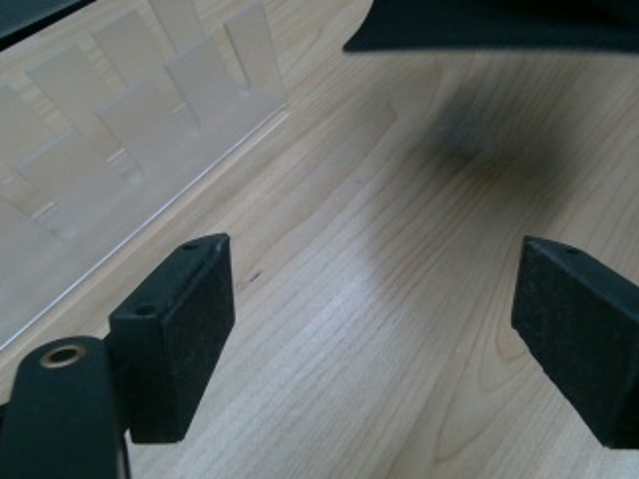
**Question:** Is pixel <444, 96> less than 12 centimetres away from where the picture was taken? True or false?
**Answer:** False.

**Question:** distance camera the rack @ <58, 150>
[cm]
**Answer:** Approx. 17.9 centimetres.

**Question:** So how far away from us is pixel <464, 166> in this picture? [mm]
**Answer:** Approx. 225 millimetres.

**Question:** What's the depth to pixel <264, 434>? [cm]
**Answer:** Approx. 16.4 centimetres.

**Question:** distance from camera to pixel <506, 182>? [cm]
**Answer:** Approx. 21.5 centimetres.

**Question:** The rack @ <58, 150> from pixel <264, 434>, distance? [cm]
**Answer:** Approx. 14.0 centimetres.

